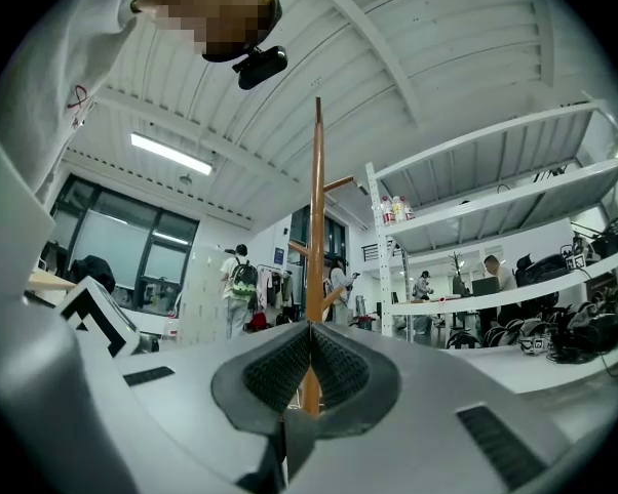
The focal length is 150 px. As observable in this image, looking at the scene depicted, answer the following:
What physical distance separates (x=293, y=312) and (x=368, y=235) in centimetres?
567.1

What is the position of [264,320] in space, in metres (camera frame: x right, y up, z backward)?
(-1.021, -1.684, -3.299)

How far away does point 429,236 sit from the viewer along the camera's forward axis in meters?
0.819

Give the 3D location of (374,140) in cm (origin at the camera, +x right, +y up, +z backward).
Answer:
(81.2, 132.3, -161.9)

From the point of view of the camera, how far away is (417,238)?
85.3 centimetres

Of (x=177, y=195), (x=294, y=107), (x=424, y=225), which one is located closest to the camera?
(x=424, y=225)

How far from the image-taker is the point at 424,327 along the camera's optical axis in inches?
98.72

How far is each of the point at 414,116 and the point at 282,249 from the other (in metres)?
3.924

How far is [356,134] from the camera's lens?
1.582 m

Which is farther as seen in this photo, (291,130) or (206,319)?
(206,319)

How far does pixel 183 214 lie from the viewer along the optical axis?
294.5cm

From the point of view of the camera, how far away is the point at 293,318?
3.853 m

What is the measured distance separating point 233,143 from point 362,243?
24.202 ft

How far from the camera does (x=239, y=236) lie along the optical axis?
11.519 ft

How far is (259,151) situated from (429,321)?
4.274 metres

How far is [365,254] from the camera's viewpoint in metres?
7.674

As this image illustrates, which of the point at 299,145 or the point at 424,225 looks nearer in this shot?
the point at 424,225

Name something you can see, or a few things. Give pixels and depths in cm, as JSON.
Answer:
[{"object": "pole", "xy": [315, 216], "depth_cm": 33.0}]
